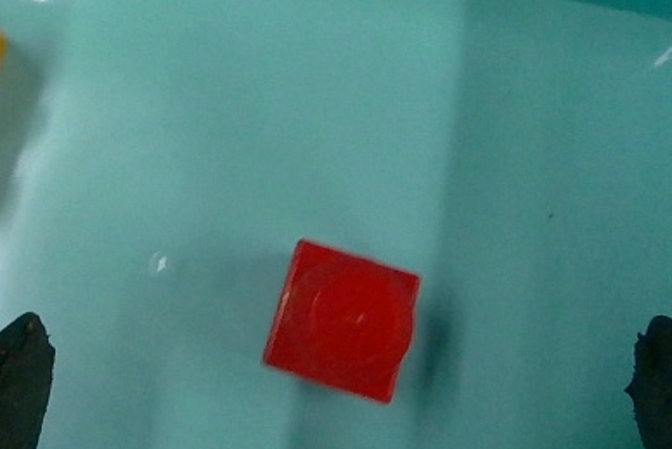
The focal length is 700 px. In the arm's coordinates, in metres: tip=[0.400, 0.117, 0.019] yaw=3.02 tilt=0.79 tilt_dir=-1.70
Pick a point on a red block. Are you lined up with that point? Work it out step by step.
Red block: pixel (343, 323)
Where the gripper would land, going straight down: (316, 327)
Offset right in the image ≈ 0.005 m
Offset up in the image ≈ 0.001 m
Image right, in the arm's axes = (cos(yaw), sin(yaw)) = (cos(3.02), sin(3.02)) = (-0.993, 0.121)
Image up, in the arm's axes = (-sin(yaw), cos(yaw)) = (-0.121, -0.993)
Move = offset right · image right + offset up · image up = 0.005 · (-0.993, 0.121) + 0.001 · (-0.121, -0.993) = (-0.005, 0.000) m
Goal = tip + move = (0.400, 0.117) + (-0.005, 0.000) = (0.395, 0.117) m
Length of the move = √((-0.005)² + 0.000²) = 0.005 m
Lined up (within 0.02 m)? 0.005 < 0.02, so yes
